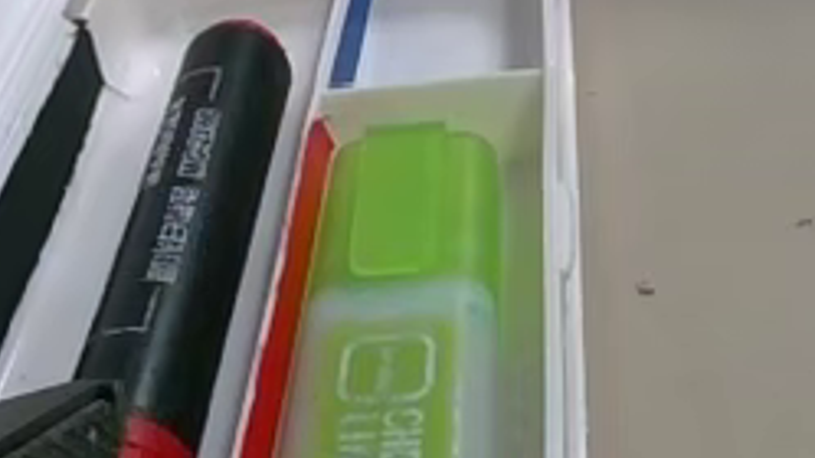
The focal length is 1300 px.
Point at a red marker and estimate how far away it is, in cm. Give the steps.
Position in the image: (162, 322)
Edge pixels: (85, 344), (215, 376)
Span in the image = √((215 − 85)² + (376 − 344)²) = 134 px
Physical span ≈ 1.7 cm
Depth = focal length × physical span ÷ span in the image = 1300 × 1.7 ÷ 134 = 16.5 cm
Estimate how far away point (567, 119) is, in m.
0.197
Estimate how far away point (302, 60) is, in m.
0.223
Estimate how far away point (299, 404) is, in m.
0.155
